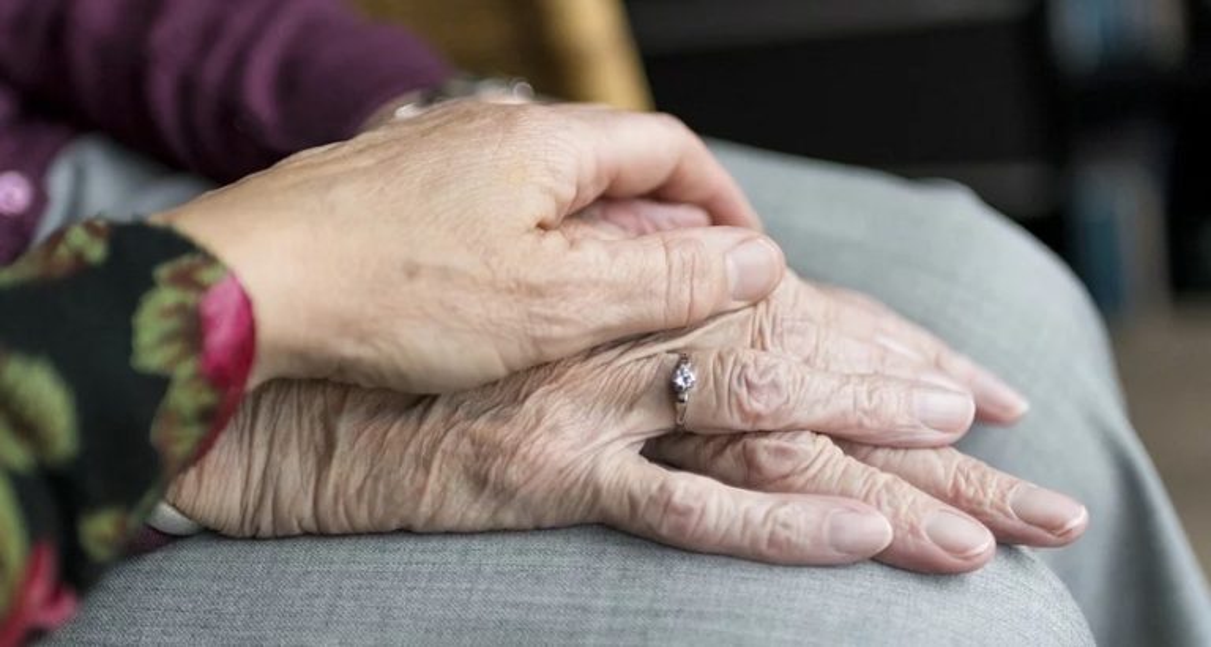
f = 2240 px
Operator: What's the distance to the surface at [353, 332] from the camera position?
(A) 15.5 cm
(B) 47.9 cm
(C) 84.2 cm
(D) 27.3 cm
Robot: (B) 47.9 cm
Operator: From where this photo was taken, how far away is the diamond ring @ [683, 388]?
(A) 32.3 cm
(B) 50.1 cm
Robot: (B) 50.1 cm
Operator: camera to the surface at [368, 483] distance pls
(A) 96.9 cm
(B) 49.7 cm
Robot: (B) 49.7 cm
Operator: What's the range from the camera to the surface at [645, 329]?
(A) 33.4 cm
(B) 50.6 cm
Robot: (B) 50.6 cm
Operator: how far away is the surface at [353, 332] from the diamond ring @ [683, 388]
(A) 7.6 cm
(B) 13.4 cm
Robot: (A) 7.6 cm
Operator: please estimate depth for the surface at [770, 305]
(A) 35.2 cm
(B) 53.5 cm
Robot: (B) 53.5 cm
Operator: The surface at [645, 329] from the surface at [368, 483], distance?
(A) 3.5 cm
(B) 2.5 cm
(C) 5.0 cm
(D) 7.1 cm
Robot: (D) 7.1 cm
